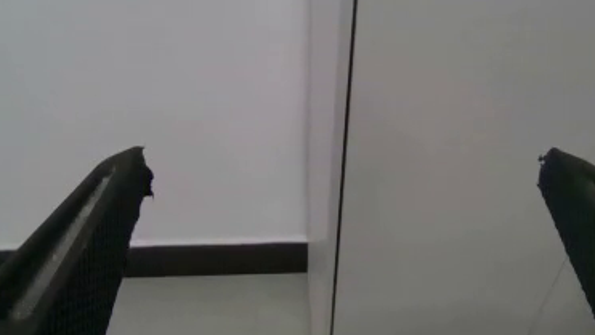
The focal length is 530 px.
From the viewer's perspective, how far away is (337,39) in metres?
0.33

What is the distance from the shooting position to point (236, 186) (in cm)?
68.3

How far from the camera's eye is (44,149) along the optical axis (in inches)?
24.90

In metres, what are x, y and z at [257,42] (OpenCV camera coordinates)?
(-0.044, -0.135, 0.573)

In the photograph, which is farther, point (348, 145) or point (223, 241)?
point (223, 241)

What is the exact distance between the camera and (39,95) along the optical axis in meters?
0.59

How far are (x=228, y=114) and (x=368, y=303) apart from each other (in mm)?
275

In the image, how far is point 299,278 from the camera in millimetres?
769

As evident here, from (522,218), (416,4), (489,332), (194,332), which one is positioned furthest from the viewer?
(194,332)

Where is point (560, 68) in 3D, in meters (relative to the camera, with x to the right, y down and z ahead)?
(0.178, -0.067, 0.352)

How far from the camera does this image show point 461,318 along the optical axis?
524 mm

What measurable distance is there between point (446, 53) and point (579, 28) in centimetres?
8.8

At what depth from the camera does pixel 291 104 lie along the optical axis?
2.025ft

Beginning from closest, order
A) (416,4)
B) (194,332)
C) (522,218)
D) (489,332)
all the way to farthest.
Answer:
(416,4) → (522,218) → (489,332) → (194,332)

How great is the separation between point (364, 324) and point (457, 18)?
0.31 m

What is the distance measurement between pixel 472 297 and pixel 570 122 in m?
0.20

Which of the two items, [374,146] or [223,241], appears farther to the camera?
[223,241]

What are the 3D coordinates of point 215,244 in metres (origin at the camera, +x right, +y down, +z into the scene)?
(-0.116, 0.108, 0.730)

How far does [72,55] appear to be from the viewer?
570mm

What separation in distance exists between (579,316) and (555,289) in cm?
7.3

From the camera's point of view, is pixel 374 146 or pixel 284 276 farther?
pixel 284 276

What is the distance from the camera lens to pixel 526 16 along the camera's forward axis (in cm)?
32.9

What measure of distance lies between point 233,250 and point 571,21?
0.53 m
